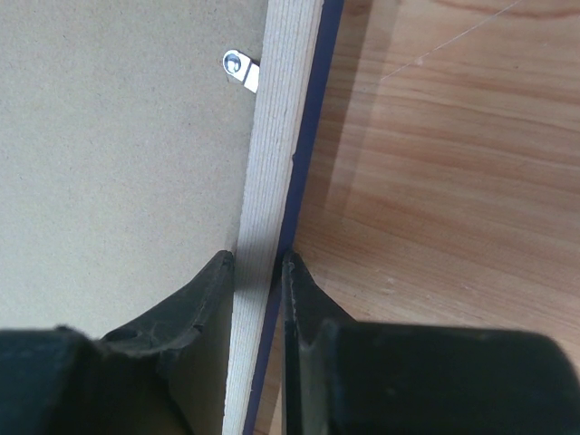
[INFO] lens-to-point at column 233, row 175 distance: 141 mm
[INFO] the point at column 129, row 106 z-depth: 144 mm
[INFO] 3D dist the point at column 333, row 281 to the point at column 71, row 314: 159 mm
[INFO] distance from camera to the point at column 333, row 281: 153 mm
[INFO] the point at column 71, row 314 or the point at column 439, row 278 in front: the point at column 439, row 278
